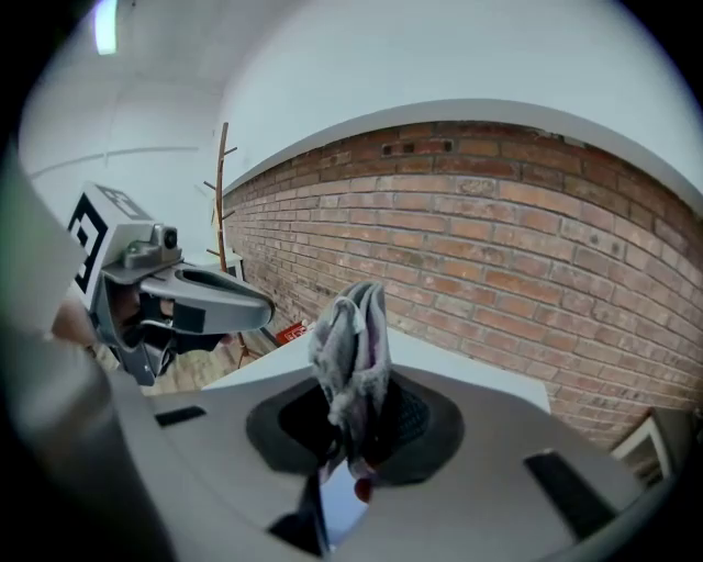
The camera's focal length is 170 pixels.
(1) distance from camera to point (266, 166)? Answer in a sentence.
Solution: Seen from the camera, point (266, 166) lies at a depth of 77.6 centimetres.
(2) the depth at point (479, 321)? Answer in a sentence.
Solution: Measured from the camera, point (479, 321) is 42.5 centimetres away.
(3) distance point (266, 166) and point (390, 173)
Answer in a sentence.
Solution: The Euclidean distance from point (266, 166) to point (390, 173) measures 75.6 centimetres.
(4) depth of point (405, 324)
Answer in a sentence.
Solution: The photo places point (405, 324) at a depth of 58.1 centimetres.
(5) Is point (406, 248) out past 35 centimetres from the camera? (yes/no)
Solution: yes
